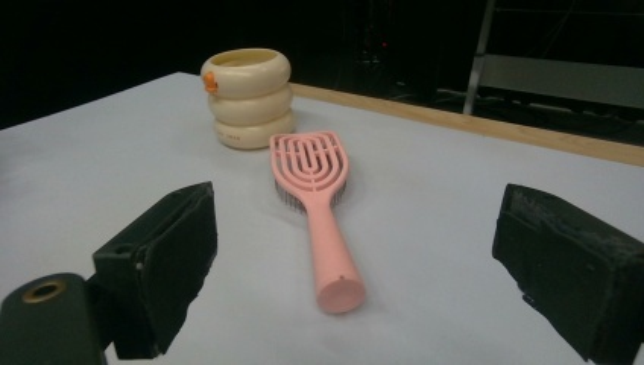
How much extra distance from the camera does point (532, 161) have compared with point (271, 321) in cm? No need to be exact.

14 centimetres

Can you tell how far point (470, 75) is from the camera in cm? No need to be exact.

162 centimetres

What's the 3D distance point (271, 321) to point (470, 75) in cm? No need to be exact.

171 centimetres

